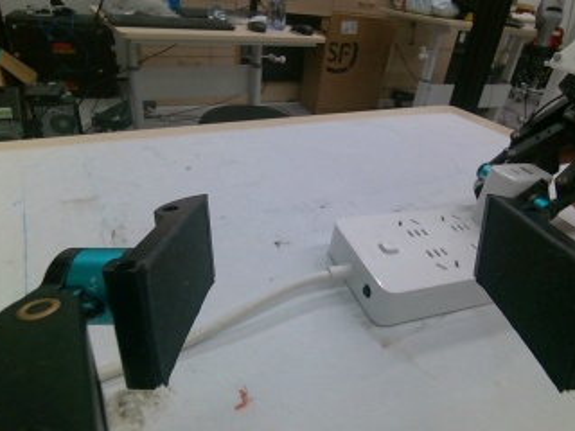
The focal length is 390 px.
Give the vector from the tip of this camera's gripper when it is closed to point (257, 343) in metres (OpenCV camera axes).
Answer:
(-0.034, 0.069, 0.121)

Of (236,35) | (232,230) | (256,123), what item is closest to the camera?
(232,230)

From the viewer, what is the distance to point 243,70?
1.947 metres

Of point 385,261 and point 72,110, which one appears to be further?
point 72,110

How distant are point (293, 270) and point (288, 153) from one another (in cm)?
21.7

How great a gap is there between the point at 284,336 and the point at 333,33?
257.3 centimetres

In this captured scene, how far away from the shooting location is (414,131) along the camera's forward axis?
0.592 metres

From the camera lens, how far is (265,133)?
0.522 metres

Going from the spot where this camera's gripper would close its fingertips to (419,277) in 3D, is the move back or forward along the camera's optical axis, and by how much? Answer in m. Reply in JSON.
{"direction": "forward", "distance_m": 0.138}

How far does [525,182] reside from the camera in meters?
0.285

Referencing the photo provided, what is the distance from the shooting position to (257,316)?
252 millimetres

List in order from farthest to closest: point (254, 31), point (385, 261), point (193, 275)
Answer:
point (254, 31)
point (385, 261)
point (193, 275)

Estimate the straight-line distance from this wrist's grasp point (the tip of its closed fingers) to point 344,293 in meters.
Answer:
0.171

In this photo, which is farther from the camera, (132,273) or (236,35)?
(236,35)

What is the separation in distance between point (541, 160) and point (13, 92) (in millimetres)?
1778

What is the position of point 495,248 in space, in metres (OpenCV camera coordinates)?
(0.054, 0.009, 0.099)

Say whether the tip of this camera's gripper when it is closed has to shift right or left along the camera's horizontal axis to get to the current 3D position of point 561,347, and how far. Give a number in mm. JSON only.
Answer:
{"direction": "right", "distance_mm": 37}

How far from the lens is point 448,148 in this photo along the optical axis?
0.546m

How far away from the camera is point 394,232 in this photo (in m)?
0.294

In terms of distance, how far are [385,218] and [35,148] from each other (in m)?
0.372

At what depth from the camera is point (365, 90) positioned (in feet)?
9.188

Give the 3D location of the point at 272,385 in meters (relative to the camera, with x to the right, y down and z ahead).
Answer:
(-0.008, 0.092, 0.212)

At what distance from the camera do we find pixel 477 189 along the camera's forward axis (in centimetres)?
33.6

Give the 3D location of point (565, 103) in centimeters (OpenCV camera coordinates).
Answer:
(23.5, -9.5, 31.4)

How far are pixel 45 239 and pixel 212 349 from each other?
16.7 cm

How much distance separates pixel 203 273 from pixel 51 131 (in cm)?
169.0

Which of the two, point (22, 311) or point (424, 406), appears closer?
point (22, 311)
